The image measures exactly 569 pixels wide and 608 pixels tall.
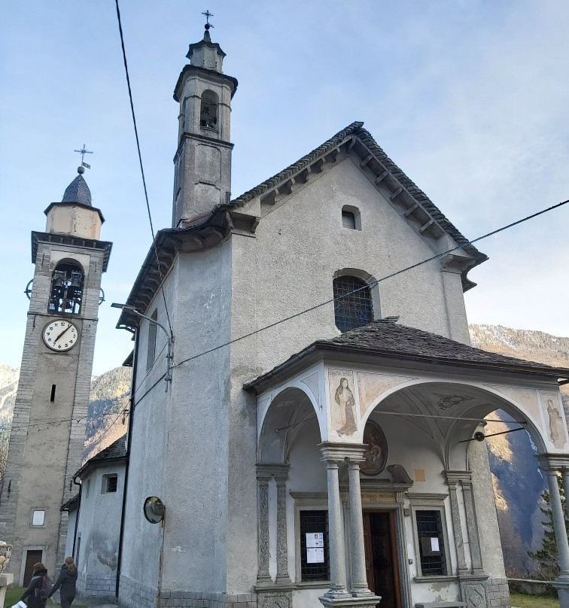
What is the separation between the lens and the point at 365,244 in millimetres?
14703

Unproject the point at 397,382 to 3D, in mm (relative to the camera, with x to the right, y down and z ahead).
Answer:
(1891, 1322, 9891)

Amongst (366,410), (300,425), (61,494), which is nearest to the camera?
(366,410)

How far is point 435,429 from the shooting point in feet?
42.5

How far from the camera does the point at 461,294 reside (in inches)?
597

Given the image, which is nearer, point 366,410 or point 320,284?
point 366,410

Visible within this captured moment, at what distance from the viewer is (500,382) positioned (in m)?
10.6

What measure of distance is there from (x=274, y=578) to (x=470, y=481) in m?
4.93

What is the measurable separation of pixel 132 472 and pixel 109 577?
2884 mm

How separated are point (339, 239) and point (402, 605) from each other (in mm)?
8107

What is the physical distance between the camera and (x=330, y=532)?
8.75 metres

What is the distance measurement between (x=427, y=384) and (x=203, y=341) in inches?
194

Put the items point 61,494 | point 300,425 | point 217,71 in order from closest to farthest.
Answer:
point 300,425, point 217,71, point 61,494

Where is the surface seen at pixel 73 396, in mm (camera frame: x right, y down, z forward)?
(-10283, 4491, 28672)

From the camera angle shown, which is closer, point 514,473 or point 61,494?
point 61,494

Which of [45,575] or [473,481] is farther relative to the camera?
[473,481]

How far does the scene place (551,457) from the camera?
1016 cm

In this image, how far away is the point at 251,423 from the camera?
11484mm

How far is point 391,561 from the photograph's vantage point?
12016mm

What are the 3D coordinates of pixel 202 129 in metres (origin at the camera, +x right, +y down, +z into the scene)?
(-2.31, -4.88, 16.48)

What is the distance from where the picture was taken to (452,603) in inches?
468

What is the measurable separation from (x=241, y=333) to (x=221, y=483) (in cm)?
297

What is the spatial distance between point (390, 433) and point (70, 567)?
23.9 ft
